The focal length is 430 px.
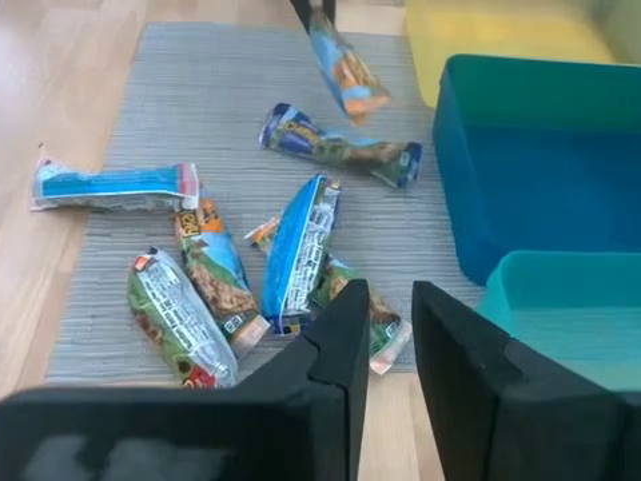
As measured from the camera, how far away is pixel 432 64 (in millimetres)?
428

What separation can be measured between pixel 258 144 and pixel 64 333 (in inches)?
7.76

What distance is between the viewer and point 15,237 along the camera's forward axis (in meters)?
0.314

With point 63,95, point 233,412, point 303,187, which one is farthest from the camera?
point 63,95

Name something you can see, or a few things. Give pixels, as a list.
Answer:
- bar (349, 72)

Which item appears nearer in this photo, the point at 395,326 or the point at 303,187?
the point at 395,326

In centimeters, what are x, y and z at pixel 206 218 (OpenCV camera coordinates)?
(-7.7, -1.5, 30.4)

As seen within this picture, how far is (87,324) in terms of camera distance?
11.19 inches

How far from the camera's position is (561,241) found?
33.6cm

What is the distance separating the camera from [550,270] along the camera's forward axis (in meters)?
0.264

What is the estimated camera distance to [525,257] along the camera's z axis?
251 millimetres

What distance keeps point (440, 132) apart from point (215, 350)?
9.74 inches

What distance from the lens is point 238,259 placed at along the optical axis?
29.8cm

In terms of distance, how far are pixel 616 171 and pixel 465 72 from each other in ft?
0.555

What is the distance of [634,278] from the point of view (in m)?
0.274

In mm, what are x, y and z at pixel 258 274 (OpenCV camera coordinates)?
(-42, 23, 305)

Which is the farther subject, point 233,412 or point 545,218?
point 545,218
